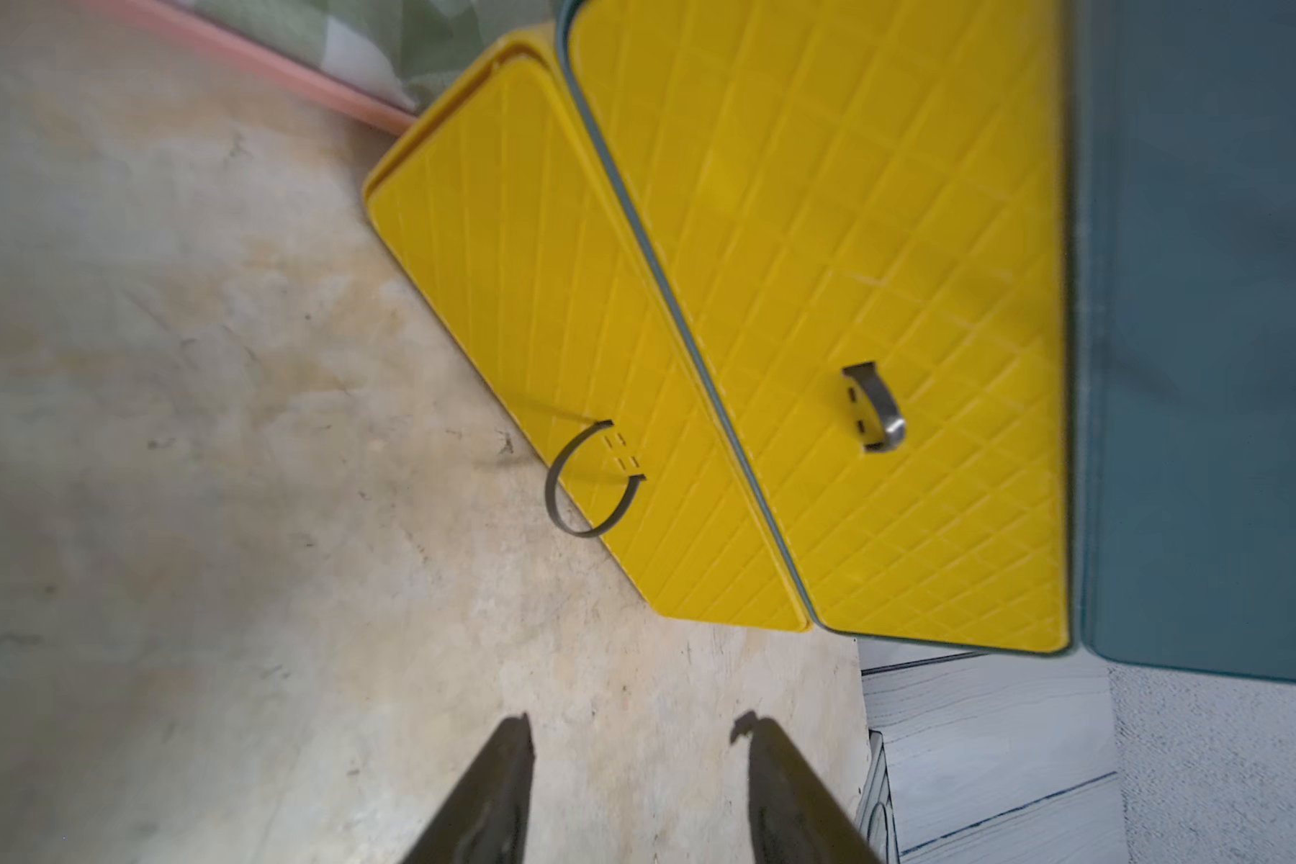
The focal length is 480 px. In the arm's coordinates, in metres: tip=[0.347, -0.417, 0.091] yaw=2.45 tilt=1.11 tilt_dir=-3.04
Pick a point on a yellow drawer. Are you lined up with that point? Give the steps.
Yellow drawer: pixel (496, 214)
Where the gripper would land if it went straight down: (415, 683)
Offset right in the image ≈ -0.020 m (measured parallel to the ground, though from here the point appears right of the landing spot)
Offset up in the image ≈ 0.107 m
Image right, in the arm's axes = (cos(yaw), sin(yaw)) = (cos(2.45), sin(2.45)) = (-0.770, 0.638)
Image up, in the arm's axes = (-sin(yaw), cos(yaw)) = (-0.638, -0.770)
Move = offset right * image right + offset up * image up = -0.020 * (-0.770, 0.638) + 0.107 * (-0.638, -0.770) = (-0.053, -0.095) m
New position = tip + move = (0.347, -0.417) + (-0.053, -0.095) = (0.294, -0.512) m
Distance to move = sqrt((-0.053)^2 + (-0.095)^2) = 0.109 m
Lined up (within 0.02 m)? 0.109 >= 0.02, so no
